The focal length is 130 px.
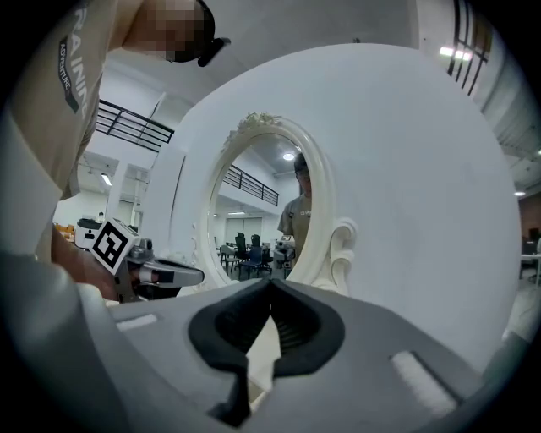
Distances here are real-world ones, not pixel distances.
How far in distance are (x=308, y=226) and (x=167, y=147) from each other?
148.1 cm

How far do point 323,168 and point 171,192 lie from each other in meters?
1.31

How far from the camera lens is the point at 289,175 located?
0.38m

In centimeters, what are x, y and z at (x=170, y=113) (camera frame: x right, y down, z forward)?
(-269.8, -273.0, 232.5)

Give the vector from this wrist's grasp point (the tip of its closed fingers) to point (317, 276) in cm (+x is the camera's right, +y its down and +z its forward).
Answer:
(10.5, 7.5, 14.1)

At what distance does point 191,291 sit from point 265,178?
0.61m

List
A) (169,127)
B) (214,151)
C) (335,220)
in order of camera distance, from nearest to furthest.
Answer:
(335,220) < (214,151) < (169,127)

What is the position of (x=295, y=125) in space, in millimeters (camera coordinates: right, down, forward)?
(74, -274, 338)

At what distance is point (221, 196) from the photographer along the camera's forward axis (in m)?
0.56

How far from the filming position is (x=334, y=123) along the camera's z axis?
1.003 feet

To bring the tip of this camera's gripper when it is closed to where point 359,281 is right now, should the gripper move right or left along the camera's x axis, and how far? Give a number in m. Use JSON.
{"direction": "right", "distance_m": 0.197}

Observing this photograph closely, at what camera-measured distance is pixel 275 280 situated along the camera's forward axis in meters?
0.10

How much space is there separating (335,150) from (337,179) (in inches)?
3.49

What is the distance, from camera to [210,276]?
0.44 metres

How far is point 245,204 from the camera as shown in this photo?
0.48 m

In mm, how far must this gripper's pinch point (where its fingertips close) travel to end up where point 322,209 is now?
208

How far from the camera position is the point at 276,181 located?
413mm

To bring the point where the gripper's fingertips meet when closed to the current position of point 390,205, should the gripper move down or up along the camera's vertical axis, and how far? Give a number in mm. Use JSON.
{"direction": "up", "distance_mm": 74}

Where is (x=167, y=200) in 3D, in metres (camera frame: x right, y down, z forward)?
(-0.962, -0.137, 0.996)

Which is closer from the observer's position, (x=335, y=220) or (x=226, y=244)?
(x=335, y=220)

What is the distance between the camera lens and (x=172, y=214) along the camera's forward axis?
102.5 cm

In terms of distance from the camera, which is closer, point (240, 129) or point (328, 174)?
point (328, 174)

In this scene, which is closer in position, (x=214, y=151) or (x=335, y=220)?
(x=335, y=220)

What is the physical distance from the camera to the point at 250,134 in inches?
18.53

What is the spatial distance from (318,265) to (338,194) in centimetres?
16.8

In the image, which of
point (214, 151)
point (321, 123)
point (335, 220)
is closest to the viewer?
point (335, 220)

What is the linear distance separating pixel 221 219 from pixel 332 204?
452 millimetres
